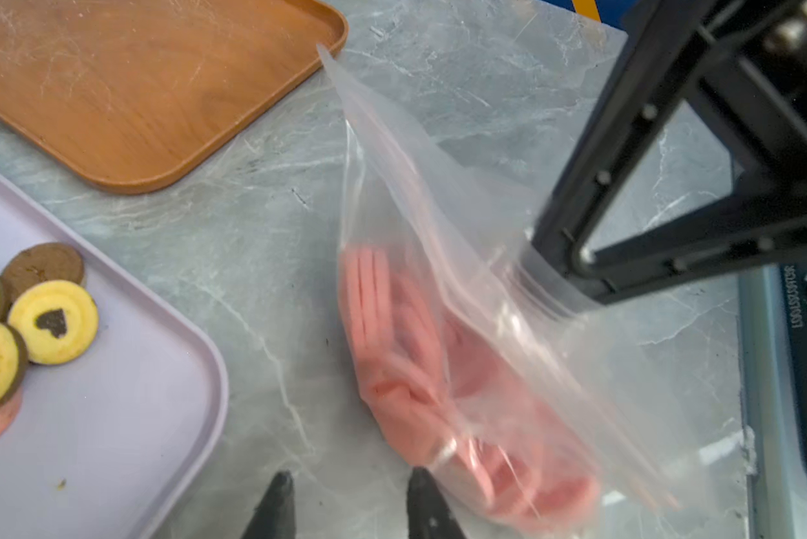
Are the gripper's fingertips right or left of the wooden tray located at [115, 38] from this viewpoint? Answer in JSON.
=> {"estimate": "right"}
Will the fingertips stop short of the wooden tray located at [115, 38] if the gripper is pushed forward 12 cm? Answer in JSON.
=> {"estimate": true}
